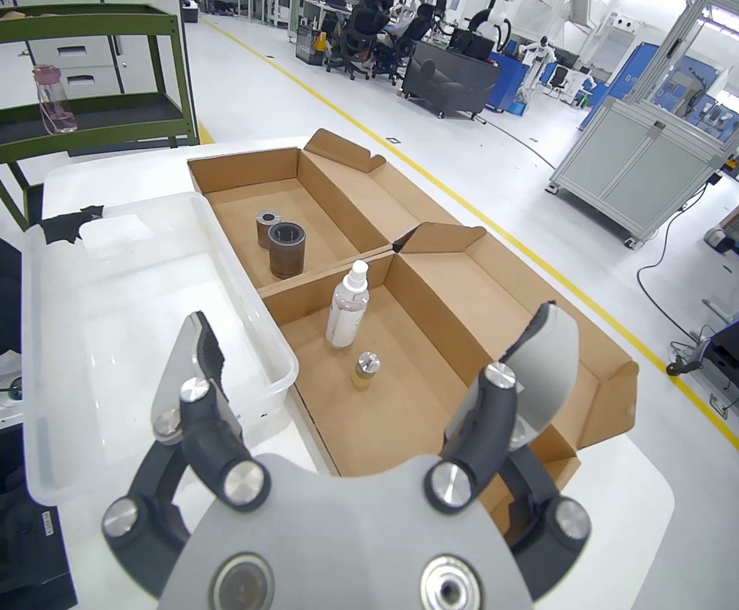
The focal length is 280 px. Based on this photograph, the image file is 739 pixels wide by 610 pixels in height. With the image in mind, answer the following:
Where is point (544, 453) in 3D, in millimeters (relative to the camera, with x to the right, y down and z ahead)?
(200, 179, 288)

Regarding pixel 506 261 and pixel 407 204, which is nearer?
pixel 506 261

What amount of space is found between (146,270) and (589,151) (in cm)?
282.7

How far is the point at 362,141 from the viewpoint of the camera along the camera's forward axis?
2.21m

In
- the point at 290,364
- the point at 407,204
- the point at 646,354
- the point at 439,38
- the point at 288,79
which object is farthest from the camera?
the point at 439,38

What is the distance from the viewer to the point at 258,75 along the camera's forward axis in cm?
276.0

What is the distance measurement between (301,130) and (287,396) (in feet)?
7.50

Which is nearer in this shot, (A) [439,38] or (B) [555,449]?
(B) [555,449]

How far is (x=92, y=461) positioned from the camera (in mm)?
239

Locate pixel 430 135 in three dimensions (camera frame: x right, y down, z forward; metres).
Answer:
(0.660, -1.520, 2.650)

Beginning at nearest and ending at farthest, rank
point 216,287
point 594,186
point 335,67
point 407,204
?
point 216,287, point 407,204, point 594,186, point 335,67

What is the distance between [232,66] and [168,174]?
3256 mm

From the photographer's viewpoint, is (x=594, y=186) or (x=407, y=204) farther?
(x=594, y=186)

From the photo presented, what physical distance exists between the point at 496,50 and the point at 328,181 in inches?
165.43

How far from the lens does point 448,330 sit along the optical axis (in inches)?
14.35

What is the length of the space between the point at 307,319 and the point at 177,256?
0.723 feet

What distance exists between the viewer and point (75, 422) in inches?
9.93

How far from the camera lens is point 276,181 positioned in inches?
22.57

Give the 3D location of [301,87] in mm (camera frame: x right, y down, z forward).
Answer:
(-625, -2088, 2758)

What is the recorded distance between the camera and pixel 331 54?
3.31m

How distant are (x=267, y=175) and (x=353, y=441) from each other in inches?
19.96

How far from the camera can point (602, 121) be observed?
1.88 meters

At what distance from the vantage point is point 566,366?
8.2 cm
